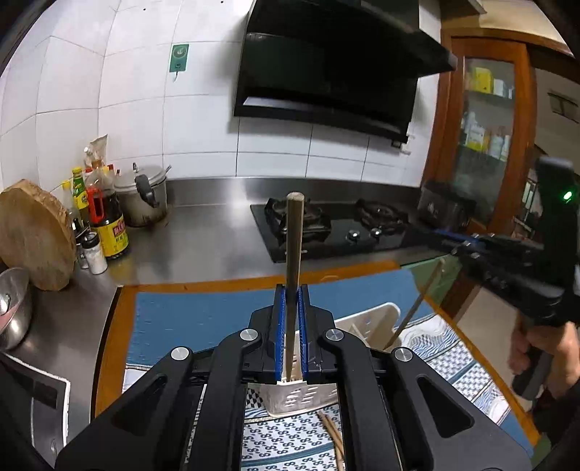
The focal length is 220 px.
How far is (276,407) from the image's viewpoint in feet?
0.747

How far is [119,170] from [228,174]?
0.513 meters

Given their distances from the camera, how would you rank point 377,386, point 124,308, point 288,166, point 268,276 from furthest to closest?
1. point 288,166
2. point 268,276
3. point 124,308
4. point 377,386

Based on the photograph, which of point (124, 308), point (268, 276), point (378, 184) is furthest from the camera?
point (378, 184)

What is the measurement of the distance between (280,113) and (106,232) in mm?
760

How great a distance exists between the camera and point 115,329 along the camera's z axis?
12.51 inches

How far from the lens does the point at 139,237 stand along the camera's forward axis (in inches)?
24.93

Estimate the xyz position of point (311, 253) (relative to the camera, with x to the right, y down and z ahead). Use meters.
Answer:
(0.061, 0.059, 0.692)

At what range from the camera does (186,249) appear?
62.0 cm

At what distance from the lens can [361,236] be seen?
839 mm

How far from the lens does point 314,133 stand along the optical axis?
95.5 centimetres

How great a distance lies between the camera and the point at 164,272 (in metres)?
0.512

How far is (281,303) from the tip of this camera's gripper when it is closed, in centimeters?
2.7

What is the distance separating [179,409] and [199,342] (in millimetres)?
352

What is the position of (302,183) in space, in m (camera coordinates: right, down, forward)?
(0.048, -0.241, 1.034)

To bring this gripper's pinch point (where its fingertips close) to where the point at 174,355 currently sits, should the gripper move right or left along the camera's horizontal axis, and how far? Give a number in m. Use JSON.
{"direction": "left", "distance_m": 0.041}

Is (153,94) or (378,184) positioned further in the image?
(378,184)

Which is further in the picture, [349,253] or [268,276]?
[349,253]

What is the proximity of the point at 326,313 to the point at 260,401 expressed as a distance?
279mm

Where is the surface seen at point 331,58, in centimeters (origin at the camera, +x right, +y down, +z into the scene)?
(16.1, -73.2, 70.6)

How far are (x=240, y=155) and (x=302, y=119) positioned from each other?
30.5cm

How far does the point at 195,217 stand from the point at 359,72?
0.936m

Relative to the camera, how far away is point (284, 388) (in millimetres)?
186

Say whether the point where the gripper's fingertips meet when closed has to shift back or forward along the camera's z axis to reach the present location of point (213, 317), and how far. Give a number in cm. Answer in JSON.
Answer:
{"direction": "forward", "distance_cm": 25.9}

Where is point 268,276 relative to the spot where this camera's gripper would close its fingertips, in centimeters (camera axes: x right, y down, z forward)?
(-6.2, 7.4, 44.1)

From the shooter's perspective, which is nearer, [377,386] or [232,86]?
[377,386]

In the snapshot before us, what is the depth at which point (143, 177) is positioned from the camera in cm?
60.1
